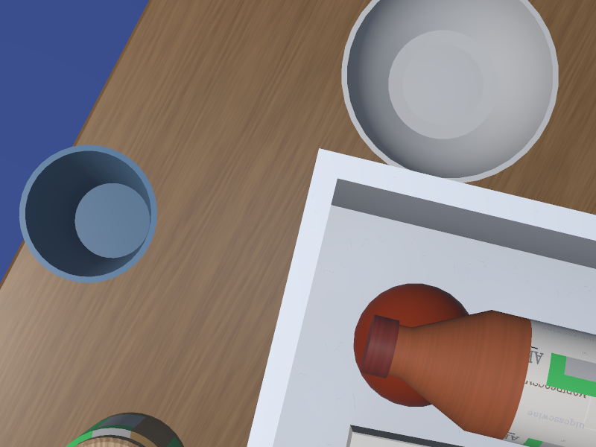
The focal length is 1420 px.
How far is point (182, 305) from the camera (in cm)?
80.3
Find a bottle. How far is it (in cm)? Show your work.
Location: (495, 375)
Edges: (471, 432), (499, 312)
Size in the image = sqrt((499 - 471)^2 + (432 - 312)^2) = 123 px
Real size: about 6.1 cm
Depth = focal length * real size / size in the image = 1420 * 6.1 / 123 = 70.4 cm
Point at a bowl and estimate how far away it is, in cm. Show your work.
Location: (450, 83)
Edges: (343, 91), (556, 91)
Size in the image = 556 - 343 = 213 px
Real size: about 11.6 cm
Depth = focal length * real size / size in the image = 1420 * 11.6 / 213 = 77.3 cm
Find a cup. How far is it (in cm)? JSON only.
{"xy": [88, 213], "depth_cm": 80.1}
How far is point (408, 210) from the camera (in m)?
0.683
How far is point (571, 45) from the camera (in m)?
0.808
